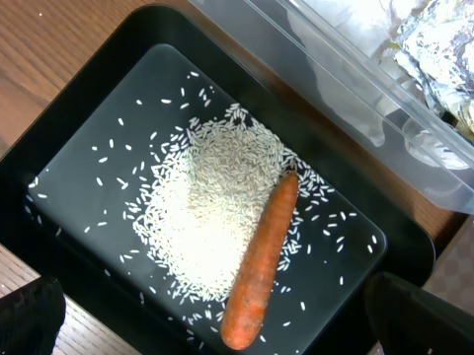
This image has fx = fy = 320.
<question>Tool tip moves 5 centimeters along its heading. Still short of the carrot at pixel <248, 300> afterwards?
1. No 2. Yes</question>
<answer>2.</answer>
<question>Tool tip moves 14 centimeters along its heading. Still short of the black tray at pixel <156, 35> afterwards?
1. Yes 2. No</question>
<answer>1.</answer>
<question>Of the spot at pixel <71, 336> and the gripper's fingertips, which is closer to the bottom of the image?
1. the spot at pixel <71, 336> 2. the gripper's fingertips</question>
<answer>1.</answer>
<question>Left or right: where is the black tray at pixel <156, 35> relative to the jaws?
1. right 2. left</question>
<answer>2.</answer>
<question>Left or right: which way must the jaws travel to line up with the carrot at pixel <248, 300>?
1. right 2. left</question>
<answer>1.</answer>
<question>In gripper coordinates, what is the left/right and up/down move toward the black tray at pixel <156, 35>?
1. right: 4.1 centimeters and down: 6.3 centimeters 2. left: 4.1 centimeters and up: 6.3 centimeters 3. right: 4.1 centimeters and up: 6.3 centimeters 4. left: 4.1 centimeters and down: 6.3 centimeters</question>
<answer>2.</answer>
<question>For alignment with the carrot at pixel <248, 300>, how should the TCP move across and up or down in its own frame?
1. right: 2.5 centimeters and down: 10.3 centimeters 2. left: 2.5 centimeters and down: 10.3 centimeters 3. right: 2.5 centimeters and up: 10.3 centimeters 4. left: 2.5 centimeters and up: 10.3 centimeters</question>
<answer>1.</answer>
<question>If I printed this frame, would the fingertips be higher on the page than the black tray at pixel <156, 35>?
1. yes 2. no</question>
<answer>2.</answer>
